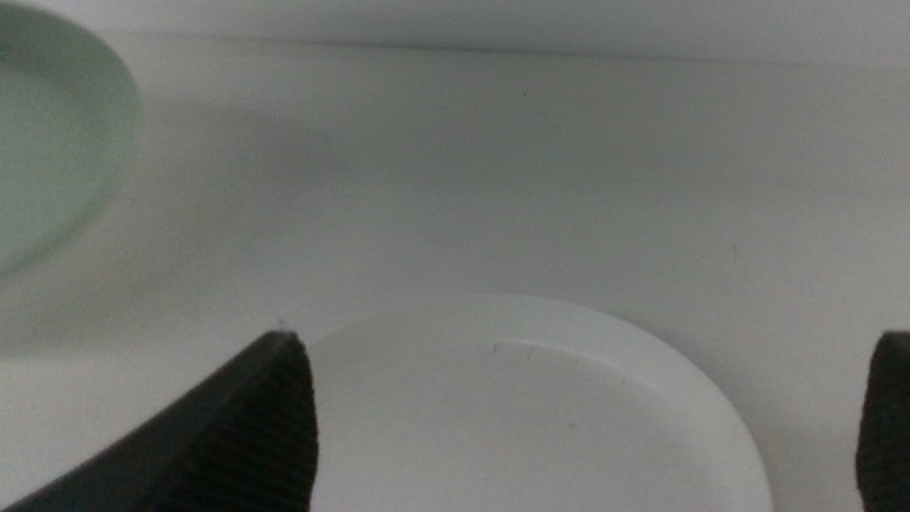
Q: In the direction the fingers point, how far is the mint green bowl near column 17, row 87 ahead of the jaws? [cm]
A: 33.5 centimetres
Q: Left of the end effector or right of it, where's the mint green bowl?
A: Left
